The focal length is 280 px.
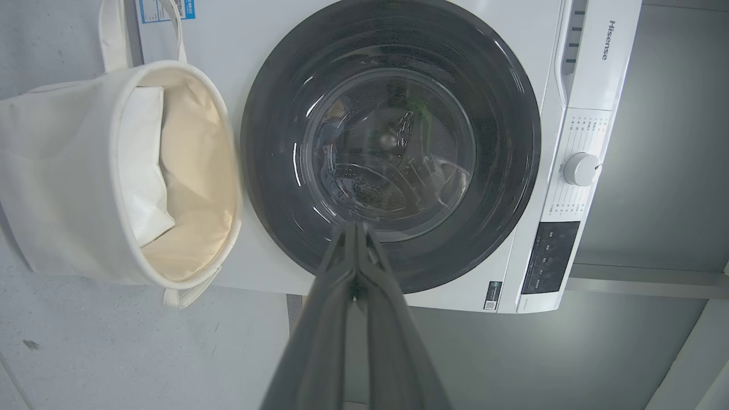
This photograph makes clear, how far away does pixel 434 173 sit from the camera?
50.4 cm

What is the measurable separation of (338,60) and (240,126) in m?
0.193

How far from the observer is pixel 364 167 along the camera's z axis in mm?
523

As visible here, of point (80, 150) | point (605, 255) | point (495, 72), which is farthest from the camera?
point (605, 255)

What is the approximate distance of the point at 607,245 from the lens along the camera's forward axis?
46.24 inches

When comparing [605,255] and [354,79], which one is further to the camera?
[605,255]

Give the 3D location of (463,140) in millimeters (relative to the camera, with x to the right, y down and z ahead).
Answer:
(176, -100, 486)

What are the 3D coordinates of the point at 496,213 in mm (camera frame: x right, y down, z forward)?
(216, 24, 450)

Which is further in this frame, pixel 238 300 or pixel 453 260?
pixel 238 300

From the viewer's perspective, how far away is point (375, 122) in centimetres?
49.6

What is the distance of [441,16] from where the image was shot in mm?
391

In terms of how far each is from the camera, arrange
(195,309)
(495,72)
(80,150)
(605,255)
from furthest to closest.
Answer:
(605,255) > (195,309) > (495,72) > (80,150)

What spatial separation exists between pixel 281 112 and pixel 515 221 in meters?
0.422

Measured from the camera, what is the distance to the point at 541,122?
1.382 ft

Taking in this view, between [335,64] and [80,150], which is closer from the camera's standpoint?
[80,150]

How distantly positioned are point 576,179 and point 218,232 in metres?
0.591

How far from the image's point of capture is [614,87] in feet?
1.313

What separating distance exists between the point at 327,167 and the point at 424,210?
19.9 cm

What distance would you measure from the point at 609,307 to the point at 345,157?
1.440 metres

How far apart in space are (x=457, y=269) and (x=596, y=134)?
30.3 cm

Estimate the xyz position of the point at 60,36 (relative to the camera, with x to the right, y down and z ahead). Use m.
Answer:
(-0.432, -0.232, 0.371)

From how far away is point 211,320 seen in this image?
0.829 metres

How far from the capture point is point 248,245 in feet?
1.924
